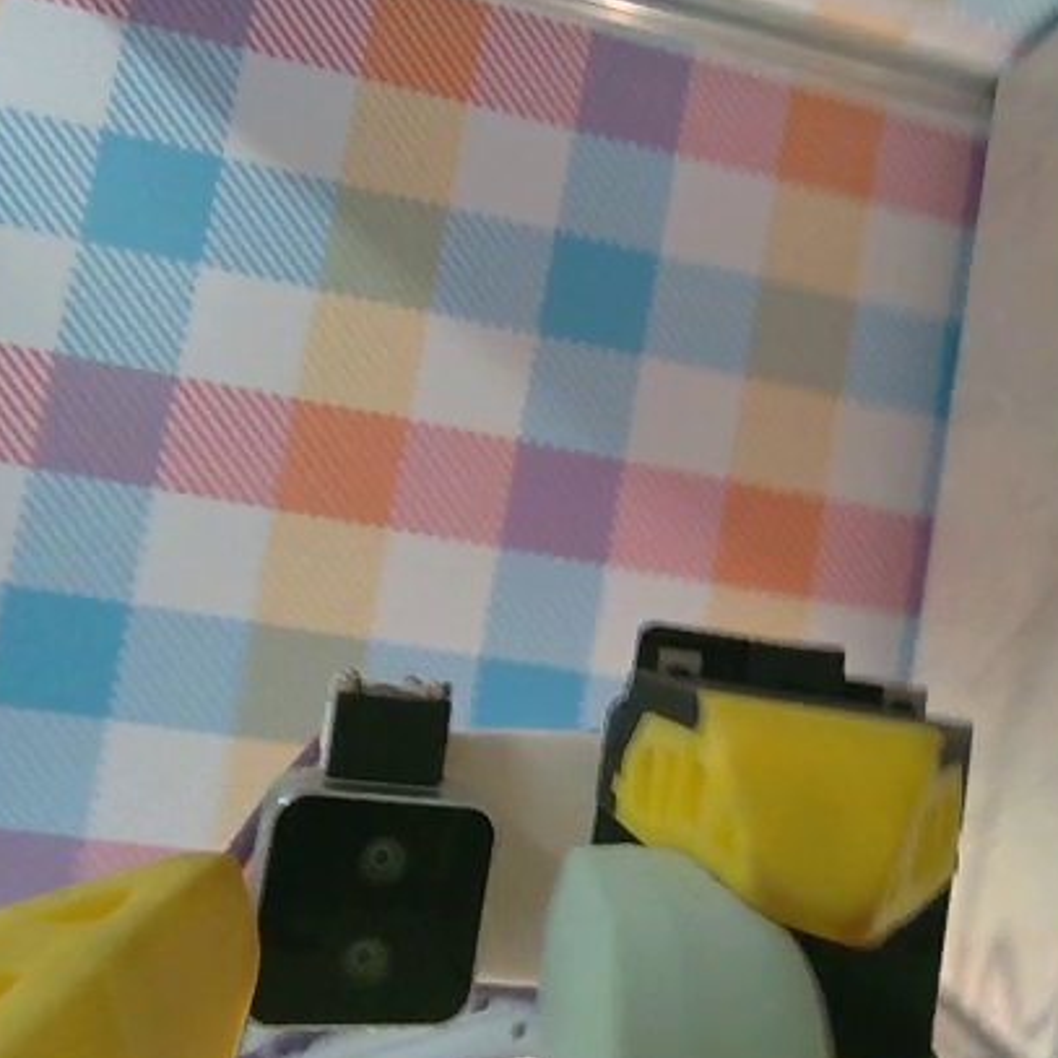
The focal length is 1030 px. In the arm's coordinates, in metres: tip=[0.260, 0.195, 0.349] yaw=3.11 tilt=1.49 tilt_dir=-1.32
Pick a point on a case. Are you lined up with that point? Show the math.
Case: pixel (679, 1007)
Going straight down, the gripper lands: right of the picture
Offset right in the picture ≈ -0.017 m
Offset up in the picture ≈ -0.003 m
Picture right, in the arm's axes = (cos(yaw), sin(yaw)) = (cos(3.11), sin(3.11)) = (-1.000, 0.032)
Picture up, in the arm's axes = (-sin(yaw), cos(yaw)) = (-0.032, -1.000)
Move = offset right * picture right + offset up * picture up = -0.017 * (-1.000, 0.032) + (-0.003) * (-0.032, -1.000) = (0.017, 0.002) m
Goal = tip + move = (0.260, 0.195) + (0.017, 0.002) = (0.277, 0.197) m
Distance to move = sqrt(0.017^2 + 0.002^2) = 0.017 m
Lined up (within 0.02 m)? 0.017 < 0.02, so yes
